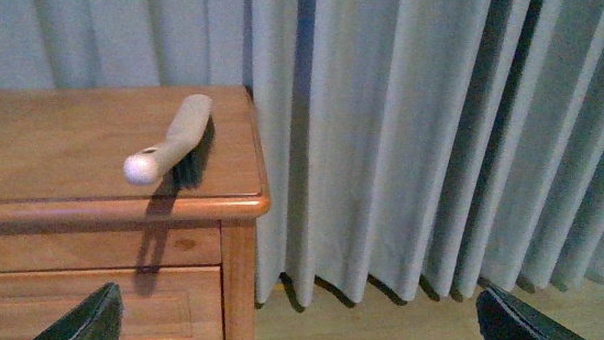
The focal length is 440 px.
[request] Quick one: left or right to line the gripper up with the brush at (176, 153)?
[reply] Left
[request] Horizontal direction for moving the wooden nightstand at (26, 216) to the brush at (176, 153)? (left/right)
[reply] Right
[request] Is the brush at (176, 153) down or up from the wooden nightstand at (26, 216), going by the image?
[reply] Up
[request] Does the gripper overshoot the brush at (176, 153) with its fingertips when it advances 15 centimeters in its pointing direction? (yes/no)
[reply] No
